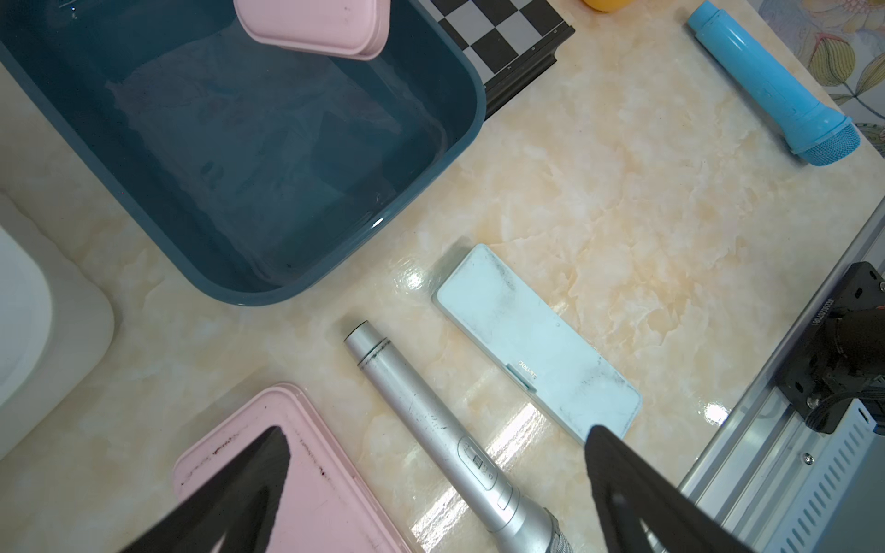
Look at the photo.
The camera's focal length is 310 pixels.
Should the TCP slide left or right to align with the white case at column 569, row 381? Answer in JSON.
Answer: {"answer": "right"}
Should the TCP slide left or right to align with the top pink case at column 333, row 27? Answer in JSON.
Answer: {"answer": "left"}
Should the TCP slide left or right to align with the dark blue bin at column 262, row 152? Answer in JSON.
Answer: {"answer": "left"}
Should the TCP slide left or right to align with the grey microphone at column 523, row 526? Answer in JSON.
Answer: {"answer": "right"}
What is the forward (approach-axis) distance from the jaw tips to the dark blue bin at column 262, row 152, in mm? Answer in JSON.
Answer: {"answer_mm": 225}
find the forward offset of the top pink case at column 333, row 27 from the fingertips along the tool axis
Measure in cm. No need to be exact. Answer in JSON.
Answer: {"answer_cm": 14}
